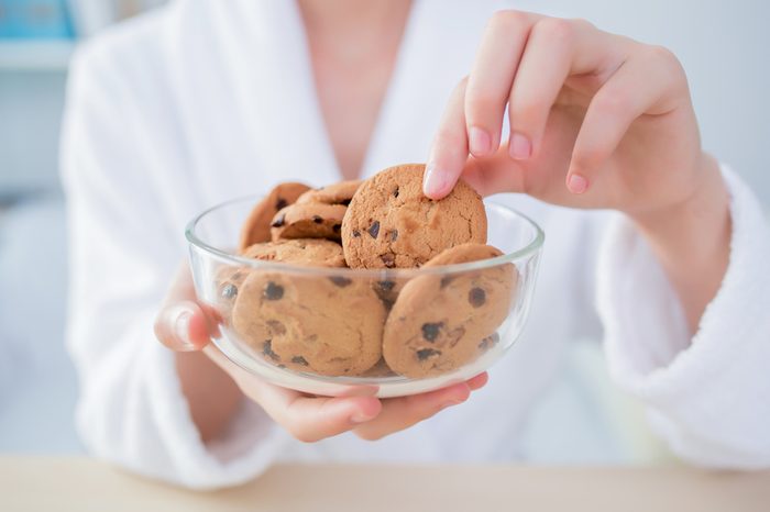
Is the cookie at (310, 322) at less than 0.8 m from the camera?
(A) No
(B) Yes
(B) Yes
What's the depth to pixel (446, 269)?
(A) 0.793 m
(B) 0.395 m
(B) 0.395 m
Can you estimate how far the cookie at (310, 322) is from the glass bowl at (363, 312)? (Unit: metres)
0.022 m.
